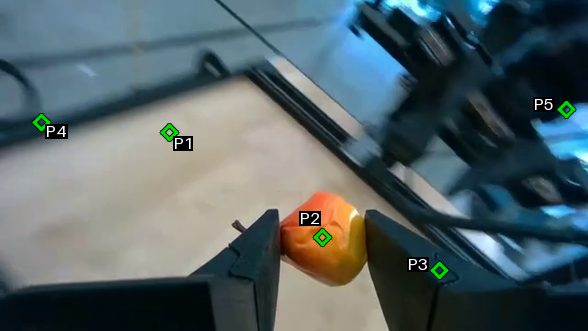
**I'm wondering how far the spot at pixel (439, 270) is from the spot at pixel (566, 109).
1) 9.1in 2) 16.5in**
1

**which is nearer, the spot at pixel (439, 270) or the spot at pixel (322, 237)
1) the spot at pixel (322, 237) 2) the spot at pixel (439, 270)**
2

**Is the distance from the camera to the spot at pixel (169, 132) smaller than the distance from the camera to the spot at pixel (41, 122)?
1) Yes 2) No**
2

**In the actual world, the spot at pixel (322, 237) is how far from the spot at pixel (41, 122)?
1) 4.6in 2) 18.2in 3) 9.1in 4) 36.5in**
2

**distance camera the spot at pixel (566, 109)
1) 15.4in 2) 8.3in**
2

